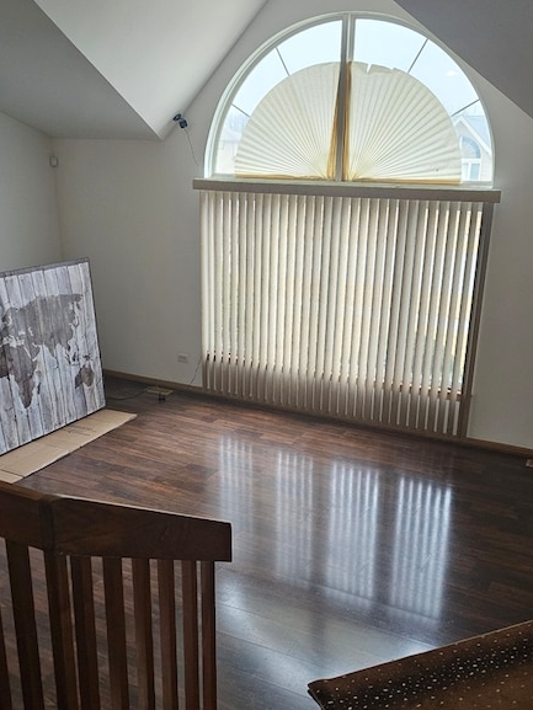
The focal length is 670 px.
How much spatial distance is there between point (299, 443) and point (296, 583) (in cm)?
167

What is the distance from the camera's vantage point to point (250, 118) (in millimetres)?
5129

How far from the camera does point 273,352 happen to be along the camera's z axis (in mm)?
5269

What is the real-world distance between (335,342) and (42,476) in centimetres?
226

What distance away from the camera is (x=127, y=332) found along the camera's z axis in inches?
238

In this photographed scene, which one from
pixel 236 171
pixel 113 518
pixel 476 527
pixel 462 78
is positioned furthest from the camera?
pixel 236 171

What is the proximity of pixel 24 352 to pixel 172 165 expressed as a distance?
76.3 inches

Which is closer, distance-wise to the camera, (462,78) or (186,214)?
(462,78)

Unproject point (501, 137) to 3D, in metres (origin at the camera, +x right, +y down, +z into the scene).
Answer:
(1.47, -1.36, 4.29)

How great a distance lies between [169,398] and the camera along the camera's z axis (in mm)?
5637

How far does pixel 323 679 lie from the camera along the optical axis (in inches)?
98.9

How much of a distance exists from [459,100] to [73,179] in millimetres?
3302

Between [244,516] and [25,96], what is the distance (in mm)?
3518

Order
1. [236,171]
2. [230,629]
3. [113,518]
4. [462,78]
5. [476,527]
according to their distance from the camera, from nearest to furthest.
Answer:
[113,518]
[230,629]
[476,527]
[462,78]
[236,171]

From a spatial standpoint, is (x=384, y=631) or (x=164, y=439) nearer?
(x=384, y=631)

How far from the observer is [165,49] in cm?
455

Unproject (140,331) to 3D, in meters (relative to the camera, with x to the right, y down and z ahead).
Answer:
(-1.11, -0.20, 5.95)

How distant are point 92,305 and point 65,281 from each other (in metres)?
0.35

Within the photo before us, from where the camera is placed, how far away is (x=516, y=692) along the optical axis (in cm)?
247

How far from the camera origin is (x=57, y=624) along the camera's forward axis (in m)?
1.40

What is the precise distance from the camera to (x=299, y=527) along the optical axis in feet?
11.9

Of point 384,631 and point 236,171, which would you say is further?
point 236,171

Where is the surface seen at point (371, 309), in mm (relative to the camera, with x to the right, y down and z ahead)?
(745, -319, 4806)
